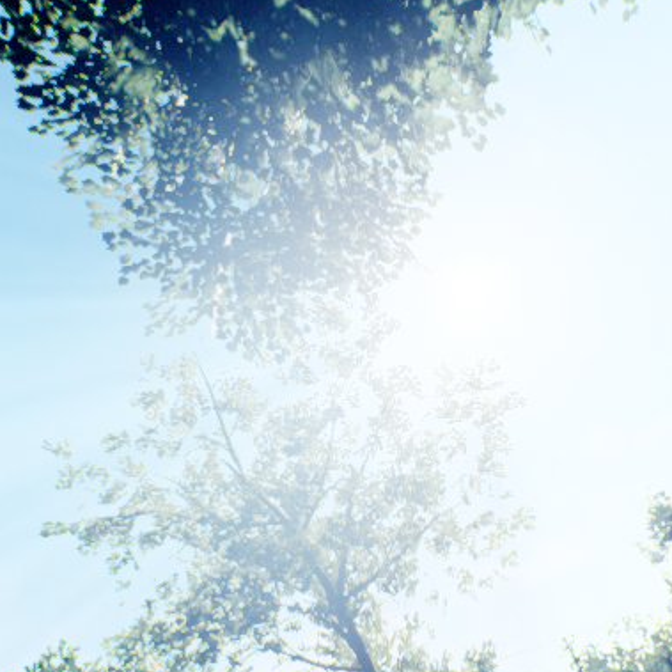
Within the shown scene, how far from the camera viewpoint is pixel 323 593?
871 inches

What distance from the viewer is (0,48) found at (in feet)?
50.7

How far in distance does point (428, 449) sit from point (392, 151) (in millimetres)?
11828

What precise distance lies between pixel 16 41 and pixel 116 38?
276cm

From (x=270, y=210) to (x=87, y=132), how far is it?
21.4 ft

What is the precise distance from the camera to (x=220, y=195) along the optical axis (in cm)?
1774

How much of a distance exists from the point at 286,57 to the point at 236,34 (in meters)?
1.13

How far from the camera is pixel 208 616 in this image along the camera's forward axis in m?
20.8

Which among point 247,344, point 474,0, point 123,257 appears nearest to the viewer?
point 474,0

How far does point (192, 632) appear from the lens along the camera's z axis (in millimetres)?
21513

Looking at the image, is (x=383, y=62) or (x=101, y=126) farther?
(x=101, y=126)

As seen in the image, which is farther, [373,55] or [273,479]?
[273,479]

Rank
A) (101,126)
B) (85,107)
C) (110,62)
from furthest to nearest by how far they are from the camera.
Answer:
(101,126) > (85,107) > (110,62)

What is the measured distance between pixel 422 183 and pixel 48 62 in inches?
466

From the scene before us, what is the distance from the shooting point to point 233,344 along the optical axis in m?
17.0

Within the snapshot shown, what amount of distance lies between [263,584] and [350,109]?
1542cm

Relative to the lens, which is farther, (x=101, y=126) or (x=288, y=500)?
(x=101, y=126)

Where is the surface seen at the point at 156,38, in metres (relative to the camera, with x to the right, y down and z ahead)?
(-4.62, -7.82, 16.39)

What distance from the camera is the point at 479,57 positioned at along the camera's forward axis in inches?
616

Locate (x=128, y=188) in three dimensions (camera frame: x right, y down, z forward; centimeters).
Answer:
(-581, -412, 1742)

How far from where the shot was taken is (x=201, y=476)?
18689mm

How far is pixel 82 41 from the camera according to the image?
16.2m

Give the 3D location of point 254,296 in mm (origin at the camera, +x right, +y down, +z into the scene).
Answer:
(-2379, -1102, 17873)
